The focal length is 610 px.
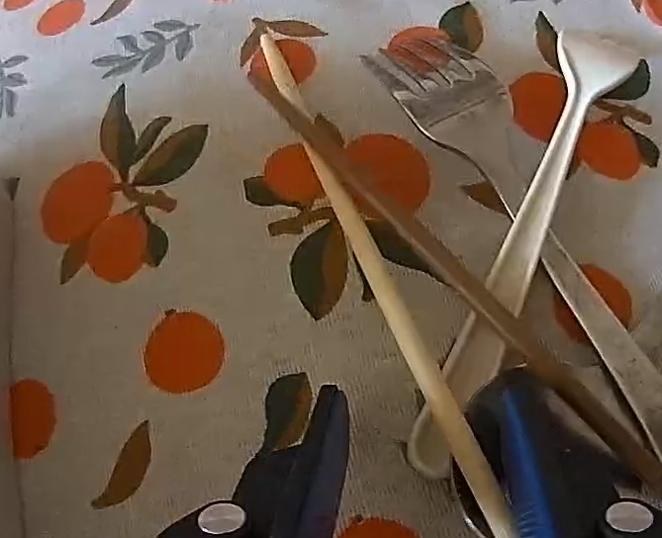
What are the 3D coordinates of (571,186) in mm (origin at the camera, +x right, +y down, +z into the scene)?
(65, -22, 154)

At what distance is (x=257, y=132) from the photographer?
171mm

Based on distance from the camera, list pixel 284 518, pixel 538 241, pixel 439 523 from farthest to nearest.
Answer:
1. pixel 538 241
2. pixel 439 523
3. pixel 284 518

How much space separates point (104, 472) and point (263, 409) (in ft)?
0.142

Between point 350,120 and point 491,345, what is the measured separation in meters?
0.075

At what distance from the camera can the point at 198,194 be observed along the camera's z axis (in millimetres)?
164

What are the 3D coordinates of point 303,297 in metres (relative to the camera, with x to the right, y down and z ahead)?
(-0.007, 0.007, 0.149)

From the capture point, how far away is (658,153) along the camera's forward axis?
15.6cm

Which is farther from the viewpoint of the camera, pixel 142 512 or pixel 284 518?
pixel 142 512

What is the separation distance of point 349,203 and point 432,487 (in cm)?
7.4

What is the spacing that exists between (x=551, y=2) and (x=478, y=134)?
0.221 ft

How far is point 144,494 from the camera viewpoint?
13.2 cm

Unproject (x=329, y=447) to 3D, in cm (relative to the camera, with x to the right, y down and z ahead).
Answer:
(-0.1, 3.0, 10.1)

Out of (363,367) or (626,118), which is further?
(626,118)

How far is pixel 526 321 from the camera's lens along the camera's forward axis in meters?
0.139

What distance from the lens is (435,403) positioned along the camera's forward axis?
134mm

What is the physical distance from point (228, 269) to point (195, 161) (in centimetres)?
3.6

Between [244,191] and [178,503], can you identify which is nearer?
[178,503]

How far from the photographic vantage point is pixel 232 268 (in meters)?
0.154

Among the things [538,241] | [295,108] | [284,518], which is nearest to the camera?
[284,518]

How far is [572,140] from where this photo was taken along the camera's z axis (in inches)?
5.84

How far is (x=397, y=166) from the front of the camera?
0.531 ft
